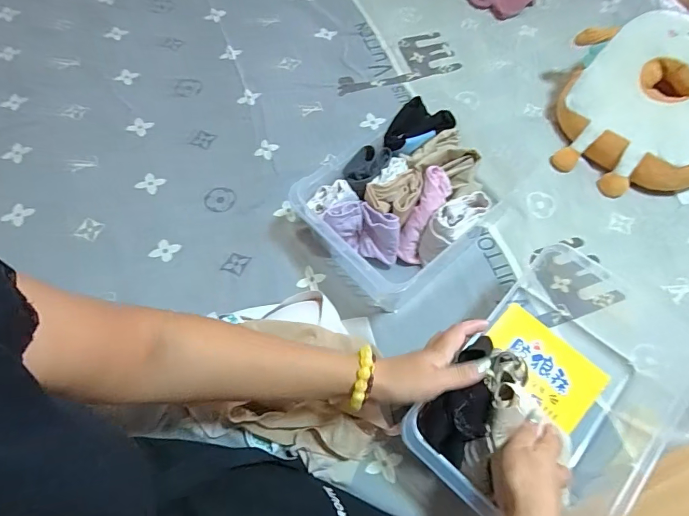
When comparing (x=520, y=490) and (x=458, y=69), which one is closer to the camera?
(x=520, y=490)

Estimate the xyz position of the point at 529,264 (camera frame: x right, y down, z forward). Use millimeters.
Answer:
(300, 10, 671)

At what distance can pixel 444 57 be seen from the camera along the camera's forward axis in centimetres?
87.8

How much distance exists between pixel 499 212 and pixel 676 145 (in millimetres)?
283

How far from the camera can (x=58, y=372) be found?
27.5 cm

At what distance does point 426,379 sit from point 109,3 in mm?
1101

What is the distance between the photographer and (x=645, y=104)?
0.675 metres

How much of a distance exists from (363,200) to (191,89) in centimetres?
48.0

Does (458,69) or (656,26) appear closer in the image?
(656,26)

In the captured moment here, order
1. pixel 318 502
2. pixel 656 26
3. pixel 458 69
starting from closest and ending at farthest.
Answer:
pixel 318 502 < pixel 656 26 < pixel 458 69

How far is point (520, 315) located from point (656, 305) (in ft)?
0.686

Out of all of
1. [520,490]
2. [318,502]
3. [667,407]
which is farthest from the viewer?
[667,407]

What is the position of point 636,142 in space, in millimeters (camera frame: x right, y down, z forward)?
(477, -190, 679)

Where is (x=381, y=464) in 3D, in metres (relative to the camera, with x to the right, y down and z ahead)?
(0.048, 0.269, 0.538)

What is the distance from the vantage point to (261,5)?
0.956 meters

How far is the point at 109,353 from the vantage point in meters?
0.320

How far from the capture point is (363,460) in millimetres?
539

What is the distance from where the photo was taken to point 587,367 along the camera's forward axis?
590 millimetres

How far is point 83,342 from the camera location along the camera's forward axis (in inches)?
11.61

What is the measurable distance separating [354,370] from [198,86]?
712 mm

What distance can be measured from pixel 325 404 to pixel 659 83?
781 millimetres

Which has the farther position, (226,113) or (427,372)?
(226,113)

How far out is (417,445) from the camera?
1.496 ft
